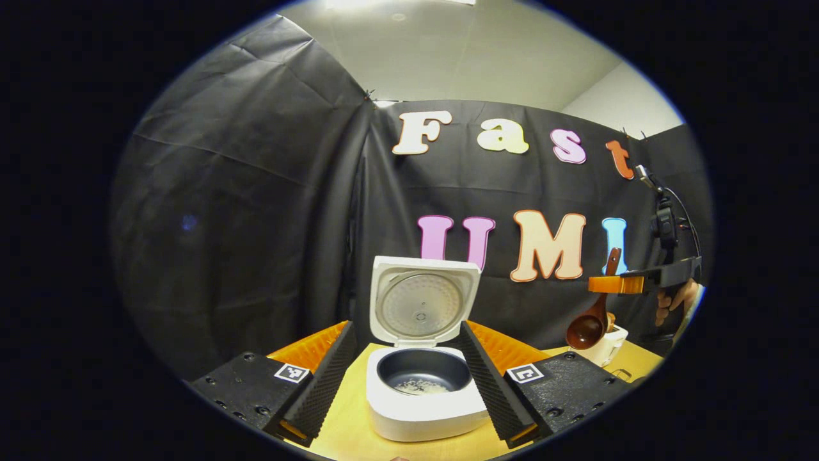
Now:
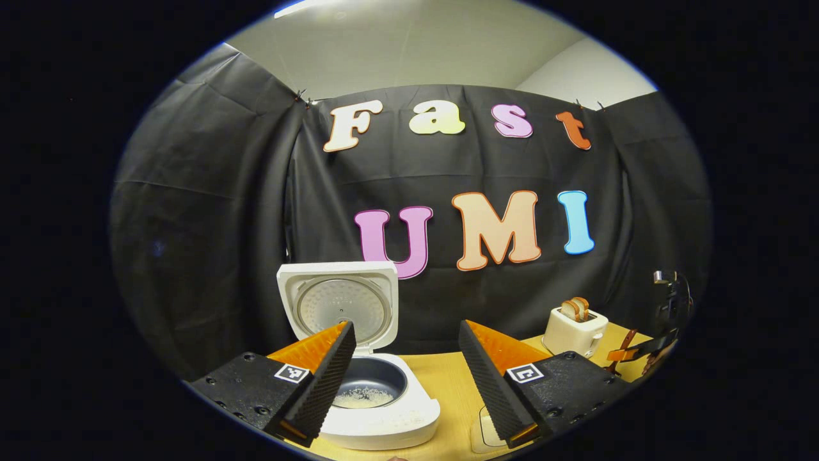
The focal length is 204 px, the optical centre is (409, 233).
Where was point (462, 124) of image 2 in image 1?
[526, 145]
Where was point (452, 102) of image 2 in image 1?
[516, 122]
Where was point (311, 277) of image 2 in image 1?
[406, 270]
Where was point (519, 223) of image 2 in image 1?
[568, 243]
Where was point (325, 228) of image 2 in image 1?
[389, 226]
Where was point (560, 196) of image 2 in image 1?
[605, 222]
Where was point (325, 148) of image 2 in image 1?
[394, 151]
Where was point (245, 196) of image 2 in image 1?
[317, 185]
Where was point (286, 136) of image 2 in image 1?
[357, 133]
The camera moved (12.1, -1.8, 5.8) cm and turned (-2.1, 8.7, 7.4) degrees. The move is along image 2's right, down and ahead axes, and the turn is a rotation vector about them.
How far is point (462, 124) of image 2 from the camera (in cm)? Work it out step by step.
In image 1: (526, 145)
Lens distortion: too large to triangulate
Depth by eye ≈ 69.2 cm
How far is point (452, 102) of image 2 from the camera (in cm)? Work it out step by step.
In image 1: (516, 122)
Lens distortion: too large to triangulate
Depth by eye ≈ 70.6 cm
